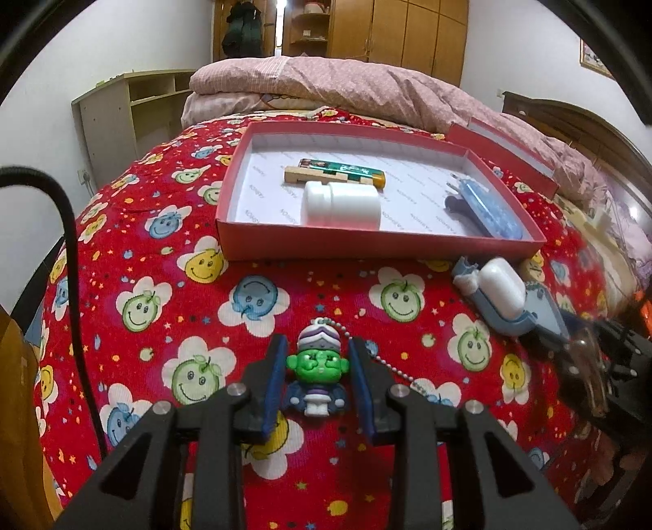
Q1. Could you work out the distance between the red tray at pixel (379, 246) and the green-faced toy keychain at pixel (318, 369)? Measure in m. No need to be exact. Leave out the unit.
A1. 0.08

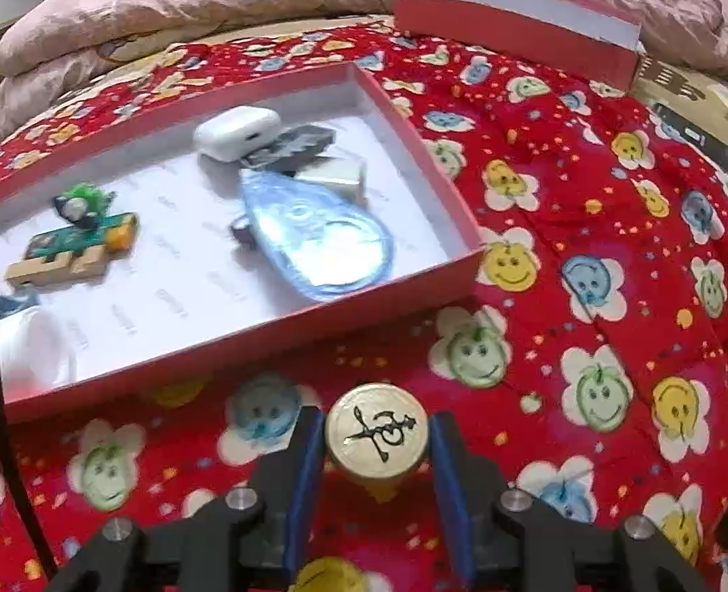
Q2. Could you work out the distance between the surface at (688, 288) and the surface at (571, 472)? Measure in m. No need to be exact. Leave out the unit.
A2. 0.11

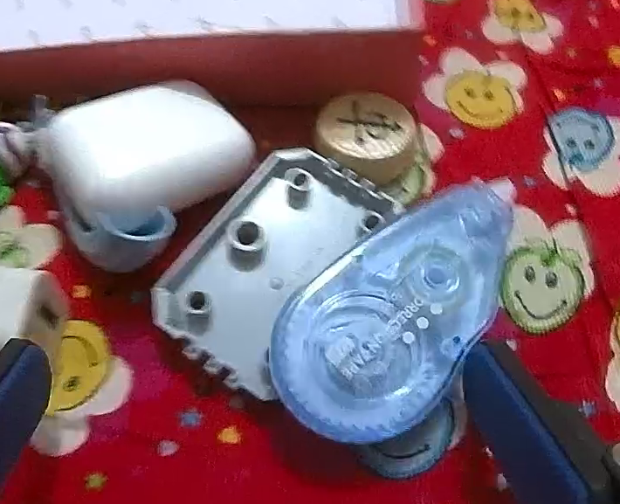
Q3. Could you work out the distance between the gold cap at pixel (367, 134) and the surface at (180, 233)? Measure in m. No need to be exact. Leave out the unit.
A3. 0.06

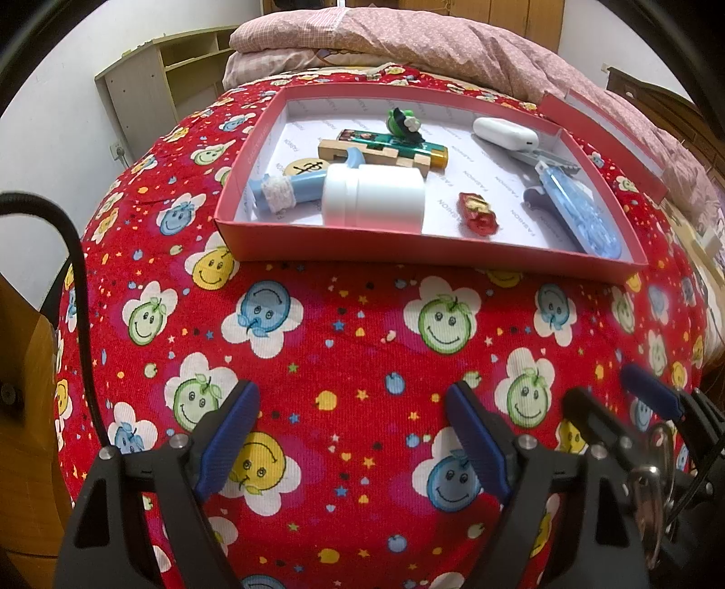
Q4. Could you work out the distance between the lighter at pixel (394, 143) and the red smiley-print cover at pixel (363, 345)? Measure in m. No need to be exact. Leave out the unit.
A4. 0.14

